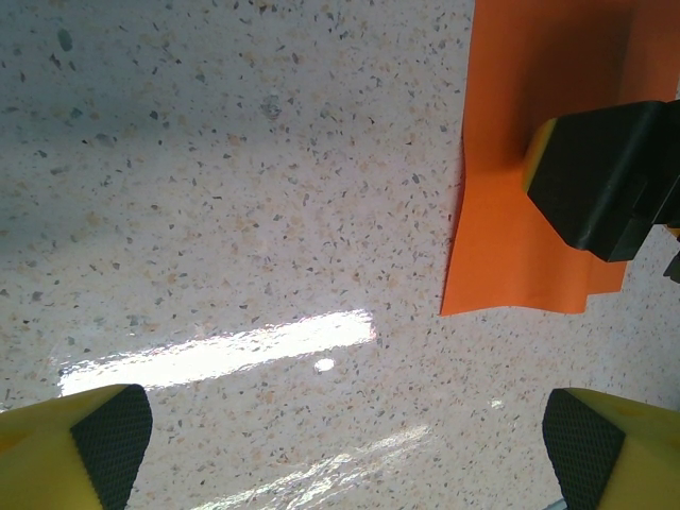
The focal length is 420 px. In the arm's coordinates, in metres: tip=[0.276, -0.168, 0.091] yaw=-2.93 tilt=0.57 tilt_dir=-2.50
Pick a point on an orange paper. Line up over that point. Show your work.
Orange paper: pixel (556, 57)
Where the gripper would land: (242, 297)
Gap right in the picture ≈ 0.168 m
Gap up in the picture ≈ 0.102 m
Picture right, in the arm's axes = (cos(yaw), sin(yaw)) = (cos(-2.93), sin(-2.93)) = (-0.978, -0.210)
Picture up, in the arm's axes = (-sin(yaw), cos(yaw)) = (0.210, -0.978)
Move = gap right × picture right + gap up × picture up = 0.168 × (-0.978, -0.210) + 0.102 × (0.210, -0.978) = (-0.143, -0.135) m
Goal = tip + move = (0.276, -0.168) + (-0.143, -0.135) = (0.133, -0.303) m
Distance to move = √((-0.143)² + (-0.135)²) = 0.197 m
Lined up before moving (within 0.02 m)? 0.197 ≥ 0.02, so no
